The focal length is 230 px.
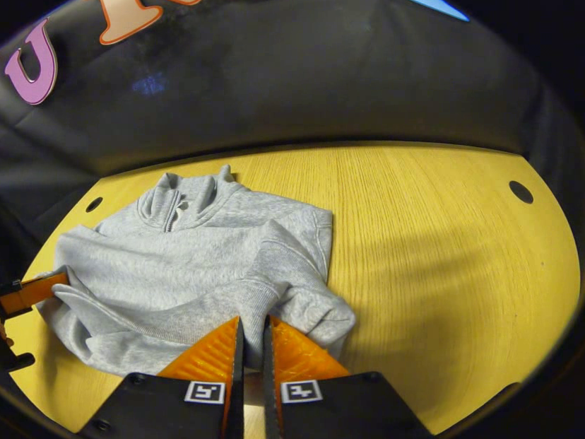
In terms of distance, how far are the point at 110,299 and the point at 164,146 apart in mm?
327

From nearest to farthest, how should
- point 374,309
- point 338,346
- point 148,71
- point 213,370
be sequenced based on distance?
point 213,370, point 338,346, point 374,309, point 148,71

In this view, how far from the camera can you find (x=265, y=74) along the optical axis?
25.7 centimetres

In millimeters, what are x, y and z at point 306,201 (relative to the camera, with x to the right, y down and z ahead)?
(16, -23, 263)

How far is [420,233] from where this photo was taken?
0.674 ft

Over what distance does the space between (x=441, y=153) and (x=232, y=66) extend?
352 mm

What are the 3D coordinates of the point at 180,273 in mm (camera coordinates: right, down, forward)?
(-103, 57, 186)

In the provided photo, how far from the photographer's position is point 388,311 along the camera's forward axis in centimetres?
15.7

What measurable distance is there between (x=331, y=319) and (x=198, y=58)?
37.6cm

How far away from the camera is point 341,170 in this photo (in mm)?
297

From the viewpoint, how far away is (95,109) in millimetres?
261

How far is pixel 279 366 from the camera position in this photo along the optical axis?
0.081m

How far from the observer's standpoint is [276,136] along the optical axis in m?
0.349

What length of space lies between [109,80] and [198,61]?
0.183 metres

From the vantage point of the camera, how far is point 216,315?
137 mm

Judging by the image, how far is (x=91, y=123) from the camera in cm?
28.2

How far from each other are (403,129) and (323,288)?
32.1 cm

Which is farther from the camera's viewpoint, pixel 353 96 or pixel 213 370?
pixel 353 96

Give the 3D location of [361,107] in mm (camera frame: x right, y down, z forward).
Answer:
(110, -190, 294)

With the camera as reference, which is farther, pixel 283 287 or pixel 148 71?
pixel 148 71

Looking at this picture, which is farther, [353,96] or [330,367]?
[353,96]

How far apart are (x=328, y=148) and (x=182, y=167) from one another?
0.854 feet

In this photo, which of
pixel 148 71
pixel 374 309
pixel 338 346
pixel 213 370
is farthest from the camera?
pixel 148 71
